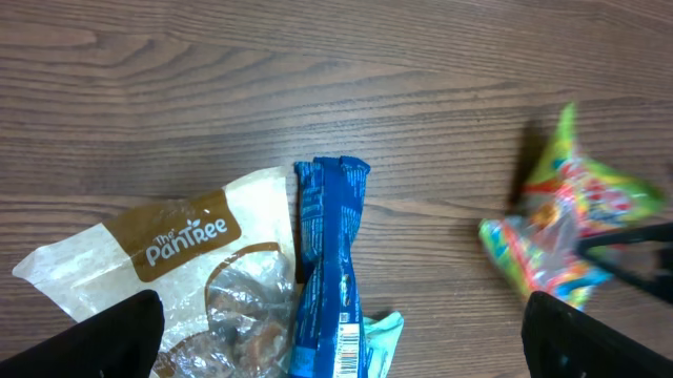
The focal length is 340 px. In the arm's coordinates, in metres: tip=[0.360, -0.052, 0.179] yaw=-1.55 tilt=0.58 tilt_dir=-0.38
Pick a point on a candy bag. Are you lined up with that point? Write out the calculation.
Candy bag: pixel (583, 200)
Going straight down, the gripper lands at: (282, 251)
Offset right in the picture ≈ 0.264 m
Offset up in the picture ≈ 0.043 m
Picture right, in the arm's axes = (cos(yaw), sin(yaw)) = (cos(-1.55), sin(-1.55)) = (0.021, -1.000)
Picture up, in the arm's axes = (-sin(yaw), cos(yaw)) = (1.000, 0.021)
Move = offset right × picture right + offset up × picture up = 0.264 × (0.021, -1.000) + 0.043 × (1.000, 0.021) = (0.049, -0.263) m
Goal = tip + move = (0.360, -0.052) + (0.049, -0.263) = (0.409, -0.315) m
Distance to move = √(0.049² + (-0.263)²) = 0.268 m
Lined up (within 0.02 m)? 0.268 ≥ 0.02, so no
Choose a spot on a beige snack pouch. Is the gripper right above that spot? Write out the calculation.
Beige snack pouch: pixel (202, 248)
Going straight down, the gripper lands at: (282, 251)
Offset right in the picture ≈ -0.054 m
Offset up in the picture ≈ 0.004 m
Picture right, in the arm's axes = (cos(yaw), sin(yaw)) = (cos(-1.55), sin(-1.55)) = (0.021, -1.000)
Picture up, in the arm's axes = (-sin(yaw), cos(yaw)) = (1.000, 0.021)
Move = offset right × picture right + offset up × picture up = -0.054 × (0.021, -1.000) + 0.004 × (1.000, 0.021) = (0.003, 0.054) m
Goal = tip + move = (0.360, -0.052) + (0.003, 0.054) = (0.363, 0.002) m
Distance to move = √(0.003² + 0.054²) = 0.054 m
Lined up (within 0.02 m)? 0.054 ≥ 0.02, so no
